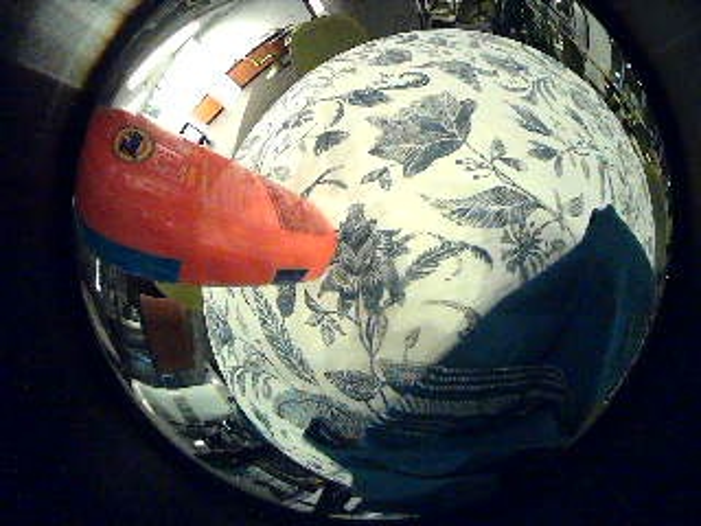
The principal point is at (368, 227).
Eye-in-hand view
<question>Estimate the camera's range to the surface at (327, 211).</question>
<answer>138 mm</answer>
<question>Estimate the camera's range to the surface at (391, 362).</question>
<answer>91 mm</answer>
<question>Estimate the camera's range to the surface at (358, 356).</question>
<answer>98 mm</answer>
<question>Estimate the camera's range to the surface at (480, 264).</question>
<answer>96 mm</answer>
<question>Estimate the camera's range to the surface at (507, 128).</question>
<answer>117 mm</answer>
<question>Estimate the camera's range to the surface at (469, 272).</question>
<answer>97 mm</answer>
